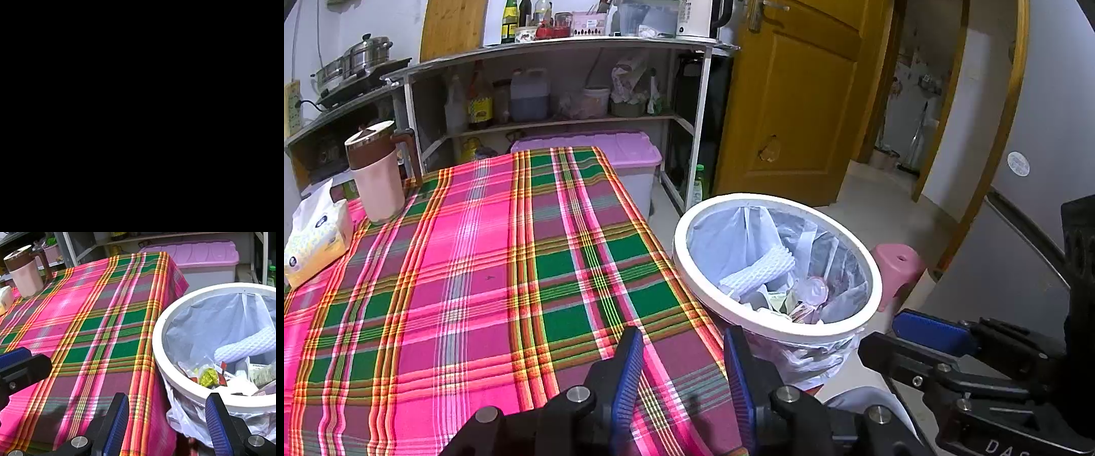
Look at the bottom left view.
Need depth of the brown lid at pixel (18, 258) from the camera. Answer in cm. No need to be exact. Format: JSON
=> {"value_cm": 50}
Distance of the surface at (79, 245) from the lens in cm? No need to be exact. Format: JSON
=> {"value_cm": 120}
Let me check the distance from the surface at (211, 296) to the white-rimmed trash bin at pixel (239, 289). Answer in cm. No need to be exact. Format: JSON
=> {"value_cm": 5}
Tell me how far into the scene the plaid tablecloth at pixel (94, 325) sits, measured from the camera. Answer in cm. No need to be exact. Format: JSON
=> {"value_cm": 36}
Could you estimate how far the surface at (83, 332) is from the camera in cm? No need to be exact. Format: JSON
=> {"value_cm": 36}
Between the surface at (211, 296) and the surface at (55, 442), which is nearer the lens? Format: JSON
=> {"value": "surface at (55, 442)"}
